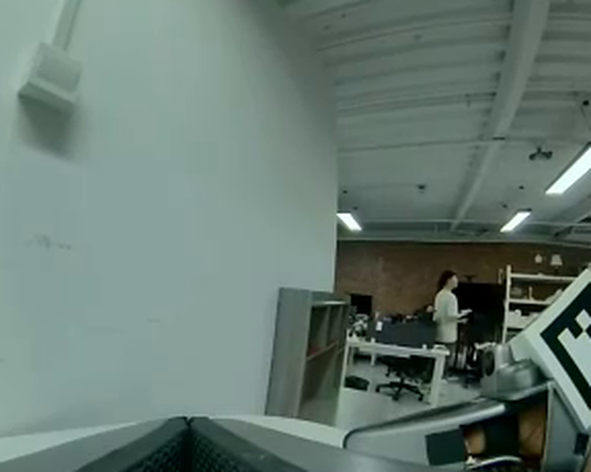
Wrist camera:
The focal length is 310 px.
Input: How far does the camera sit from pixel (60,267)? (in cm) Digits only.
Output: 40.3
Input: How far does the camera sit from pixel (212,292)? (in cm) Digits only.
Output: 82.8
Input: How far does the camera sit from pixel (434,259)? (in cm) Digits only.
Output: 576.9
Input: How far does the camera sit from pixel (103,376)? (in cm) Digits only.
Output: 46.8
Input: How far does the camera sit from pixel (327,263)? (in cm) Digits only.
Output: 204.9
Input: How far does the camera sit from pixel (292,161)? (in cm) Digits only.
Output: 147.0
